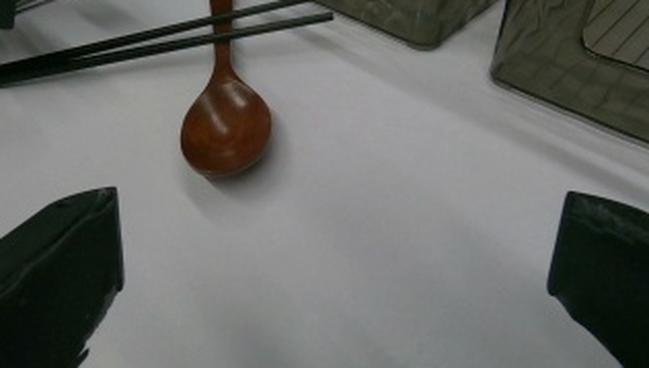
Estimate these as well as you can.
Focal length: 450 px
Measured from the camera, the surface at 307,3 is 281 millimeters away.
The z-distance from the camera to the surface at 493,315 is 148 millimeters.
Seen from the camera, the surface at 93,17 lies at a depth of 293 millimeters.
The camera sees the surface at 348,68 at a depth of 235 millimeters.
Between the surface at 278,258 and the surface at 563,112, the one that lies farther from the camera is the surface at 563,112.
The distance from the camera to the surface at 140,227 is 179 millimeters.
